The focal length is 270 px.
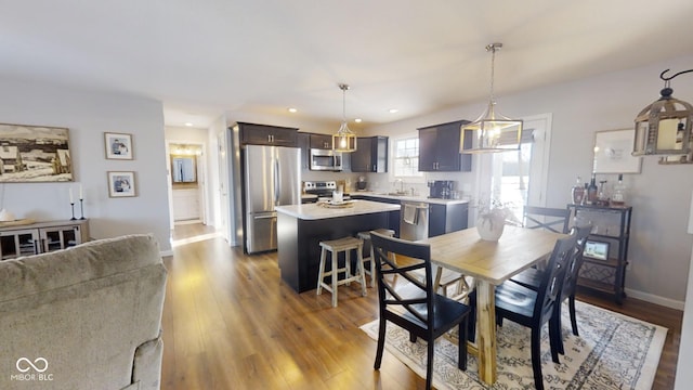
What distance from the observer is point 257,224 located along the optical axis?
4418 mm

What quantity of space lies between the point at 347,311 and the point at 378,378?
34.9 inches

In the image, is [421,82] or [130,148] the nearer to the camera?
[421,82]

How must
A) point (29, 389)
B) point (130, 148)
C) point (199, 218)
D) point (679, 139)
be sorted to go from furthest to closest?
point (199, 218)
point (130, 148)
point (679, 139)
point (29, 389)

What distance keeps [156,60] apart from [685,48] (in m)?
4.75

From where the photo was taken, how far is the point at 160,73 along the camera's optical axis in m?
2.92

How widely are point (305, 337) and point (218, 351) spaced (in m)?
0.67

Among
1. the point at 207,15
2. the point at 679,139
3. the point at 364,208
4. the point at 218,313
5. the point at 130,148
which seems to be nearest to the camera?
the point at 679,139

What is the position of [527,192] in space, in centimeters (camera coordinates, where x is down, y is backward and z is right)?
(-4, -369, 247)

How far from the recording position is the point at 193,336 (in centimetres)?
227

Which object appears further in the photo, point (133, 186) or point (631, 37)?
point (133, 186)

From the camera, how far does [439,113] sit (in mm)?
4801

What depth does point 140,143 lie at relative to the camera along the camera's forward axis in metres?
4.00

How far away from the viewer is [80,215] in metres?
3.63

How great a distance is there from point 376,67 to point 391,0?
1089mm

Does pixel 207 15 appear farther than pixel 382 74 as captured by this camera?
No

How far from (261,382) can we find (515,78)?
3823mm

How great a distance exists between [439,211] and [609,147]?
2053 mm

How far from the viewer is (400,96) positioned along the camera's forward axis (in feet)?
12.7

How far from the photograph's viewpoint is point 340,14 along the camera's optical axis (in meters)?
1.84

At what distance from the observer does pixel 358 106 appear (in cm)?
443

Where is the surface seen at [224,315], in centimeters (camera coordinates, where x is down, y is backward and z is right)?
(115, -259, -116)

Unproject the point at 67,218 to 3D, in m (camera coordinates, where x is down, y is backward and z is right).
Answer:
(0.31, -3.56, -3.66)
